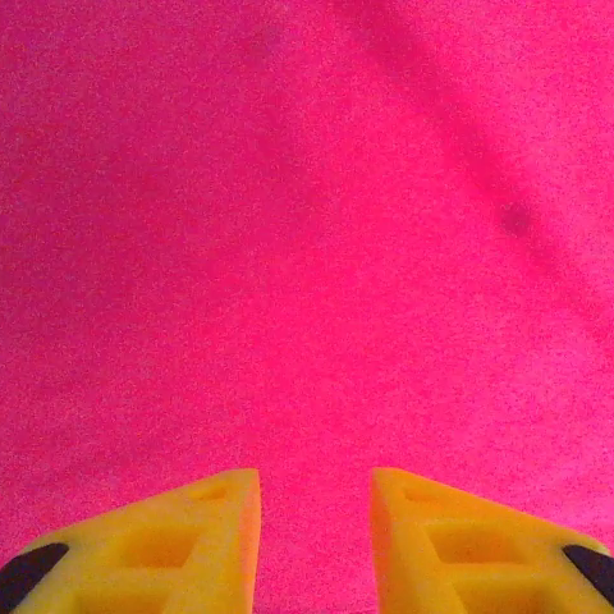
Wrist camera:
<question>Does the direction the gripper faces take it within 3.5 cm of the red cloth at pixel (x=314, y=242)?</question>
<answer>Yep.</answer>
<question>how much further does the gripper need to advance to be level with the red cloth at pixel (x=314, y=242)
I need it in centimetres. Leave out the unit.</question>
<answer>7.9</answer>
